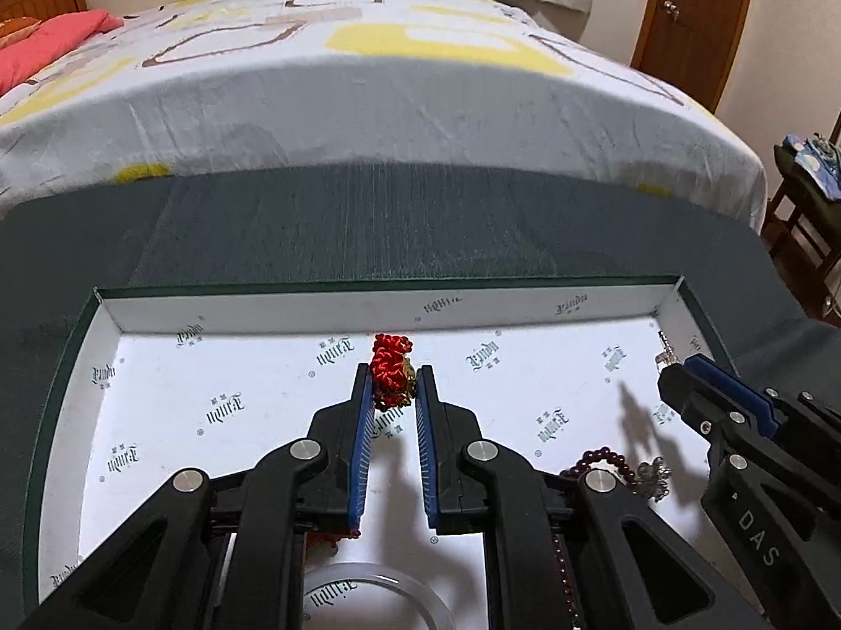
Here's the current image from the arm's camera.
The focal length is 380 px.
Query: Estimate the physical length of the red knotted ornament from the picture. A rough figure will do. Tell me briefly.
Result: My estimate is 24mm.
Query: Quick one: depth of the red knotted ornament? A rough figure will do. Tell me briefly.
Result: 115mm, roughly.
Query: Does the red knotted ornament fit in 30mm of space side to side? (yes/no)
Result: Yes.
